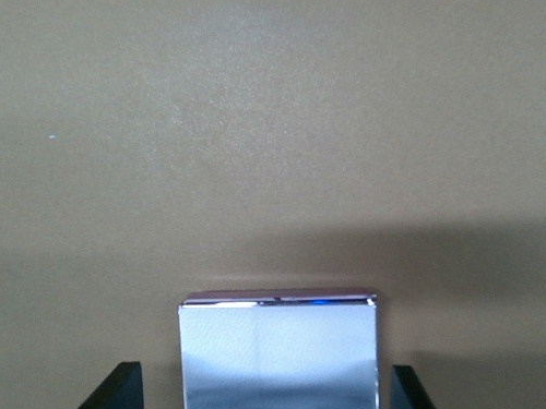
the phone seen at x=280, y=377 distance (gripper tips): 0.6 cm
